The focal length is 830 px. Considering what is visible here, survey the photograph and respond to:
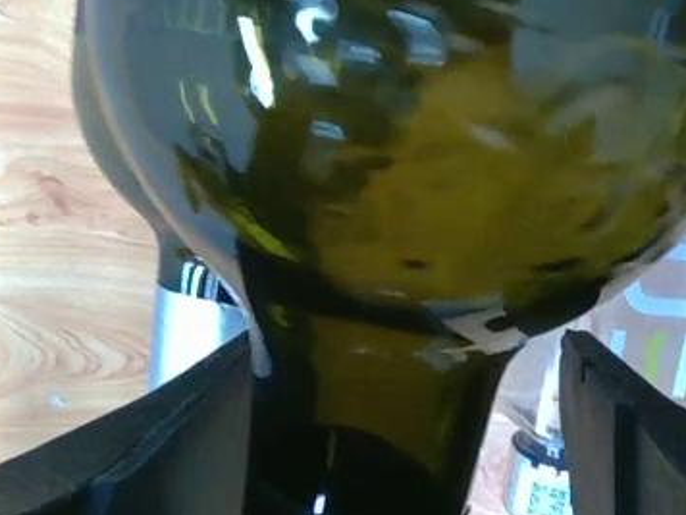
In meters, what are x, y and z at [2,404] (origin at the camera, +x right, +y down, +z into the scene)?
(-0.178, 0.077, 0.465)

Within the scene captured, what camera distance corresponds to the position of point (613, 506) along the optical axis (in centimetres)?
9.8

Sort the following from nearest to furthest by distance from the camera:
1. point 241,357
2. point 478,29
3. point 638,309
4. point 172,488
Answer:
point 478,29
point 172,488
point 241,357
point 638,309

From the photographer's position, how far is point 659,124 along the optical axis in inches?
3.11

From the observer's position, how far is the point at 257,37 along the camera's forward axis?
7.7cm

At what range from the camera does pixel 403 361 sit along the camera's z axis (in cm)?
9.9

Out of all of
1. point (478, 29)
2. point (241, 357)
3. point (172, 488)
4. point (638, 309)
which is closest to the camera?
point (478, 29)

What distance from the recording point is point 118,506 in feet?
0.272

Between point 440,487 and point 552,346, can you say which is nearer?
point 440,487

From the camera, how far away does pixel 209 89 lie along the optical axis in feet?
0.266

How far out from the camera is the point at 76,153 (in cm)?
42.4

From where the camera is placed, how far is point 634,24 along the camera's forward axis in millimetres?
75

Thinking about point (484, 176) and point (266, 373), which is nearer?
point (484, 176)

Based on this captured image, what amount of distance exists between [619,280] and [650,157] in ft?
0.061

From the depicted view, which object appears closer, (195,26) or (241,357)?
(195,26)

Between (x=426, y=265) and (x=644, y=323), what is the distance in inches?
5.82

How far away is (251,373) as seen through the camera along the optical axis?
12.8 centimetres

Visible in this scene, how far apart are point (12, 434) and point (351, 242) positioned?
1.406 ft

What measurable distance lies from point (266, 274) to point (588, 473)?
5.6cm

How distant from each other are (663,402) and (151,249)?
335mm

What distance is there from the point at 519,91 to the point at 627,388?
0.167 ft

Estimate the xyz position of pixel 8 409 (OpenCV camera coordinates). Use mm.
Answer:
(-174, 80, 464)

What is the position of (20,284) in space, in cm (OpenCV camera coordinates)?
(-16.4, 1.4, 45.1)
